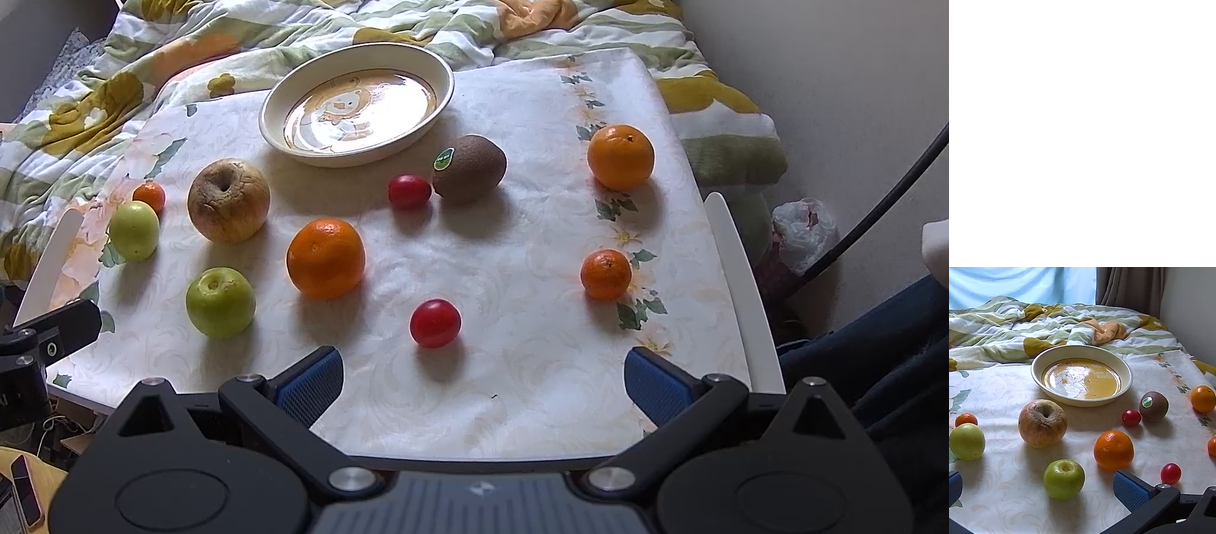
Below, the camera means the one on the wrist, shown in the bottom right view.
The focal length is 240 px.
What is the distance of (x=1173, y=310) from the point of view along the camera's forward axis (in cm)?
131.9

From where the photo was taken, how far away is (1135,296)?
1496mm

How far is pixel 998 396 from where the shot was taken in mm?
417

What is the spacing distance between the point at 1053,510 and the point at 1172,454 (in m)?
0.208

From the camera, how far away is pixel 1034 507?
26.6 centimetres

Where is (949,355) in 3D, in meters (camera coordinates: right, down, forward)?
(-0.493, -0.182, 0.777)

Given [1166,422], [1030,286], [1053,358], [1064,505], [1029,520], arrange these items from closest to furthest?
[1029,520] → [1064,505] → [1166,422] → [1053,358] → [1030,286]

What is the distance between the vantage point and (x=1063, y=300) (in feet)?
5.218

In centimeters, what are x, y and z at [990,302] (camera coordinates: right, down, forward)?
(-53.2, -60.7, 125.9)

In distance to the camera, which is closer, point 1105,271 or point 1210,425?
point 1210,425

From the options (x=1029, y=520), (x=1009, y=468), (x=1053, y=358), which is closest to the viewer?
(x=1029, y=520)

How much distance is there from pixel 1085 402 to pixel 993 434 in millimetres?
155

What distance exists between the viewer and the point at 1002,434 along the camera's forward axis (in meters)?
0.350

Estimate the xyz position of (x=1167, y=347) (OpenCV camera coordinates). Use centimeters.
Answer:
(39.3, -24.0, 101.1)

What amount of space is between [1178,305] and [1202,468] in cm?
121.1

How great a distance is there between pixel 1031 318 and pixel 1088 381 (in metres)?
0.869

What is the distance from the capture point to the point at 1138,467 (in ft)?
1.080

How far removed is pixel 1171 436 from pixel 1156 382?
0.158 metres

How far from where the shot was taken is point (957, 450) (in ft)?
0.919

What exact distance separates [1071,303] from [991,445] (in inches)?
59.24

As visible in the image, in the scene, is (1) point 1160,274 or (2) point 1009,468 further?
(1) point 1160,274

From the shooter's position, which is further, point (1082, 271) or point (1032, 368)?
point (1082, 271)

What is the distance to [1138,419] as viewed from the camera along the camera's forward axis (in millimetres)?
388
